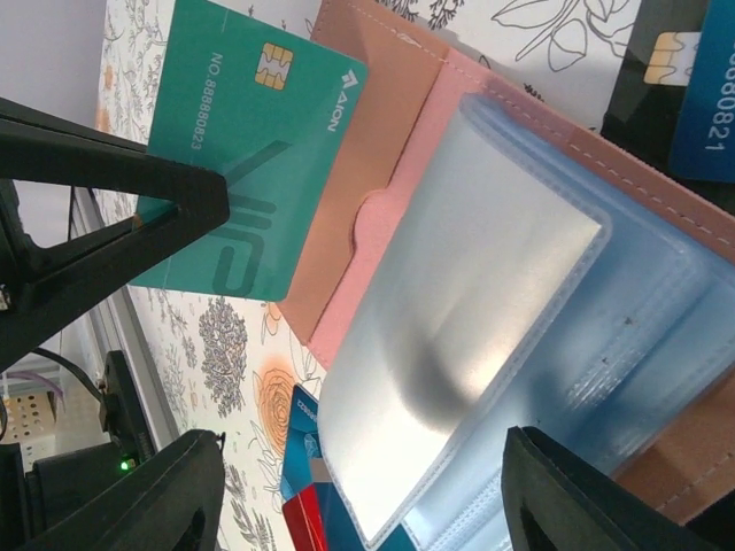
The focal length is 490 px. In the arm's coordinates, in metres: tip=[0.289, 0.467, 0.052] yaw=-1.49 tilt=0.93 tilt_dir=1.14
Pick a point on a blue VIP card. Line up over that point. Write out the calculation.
Blue VIP card: pixel (303, 448)
Where the gripper would land: (422, 437)
Gap right in the picture ~ -0.088 m
Gap up in the picture ~ -0.035 m
Picture right, in the arm's axes = (cos(yaw), sin(yaw)) = (cos(-1.49), sin(-1.49)) = (0.081, -0.997)
Picture up, in the arm's axes = (-sin(yaw), cos(yaw)) = (0.997, 0.081)
Move = gap right * picture right + gap up * picture up = -0.088 * (0.081, -0.997) + (-0.035) * (0.997, 0.081) = (-0.042, 0.085) m
New position = tip + move = (0.289, 0.467) + (-0.042, 0.085) = (0.247, 0.552) m
Length of the move = sqrt((-0.042)**2 + 0.085**2) = 0.095 m
Lined up before moving (within 0.02 m)? 0.095 >= 0.02, so no
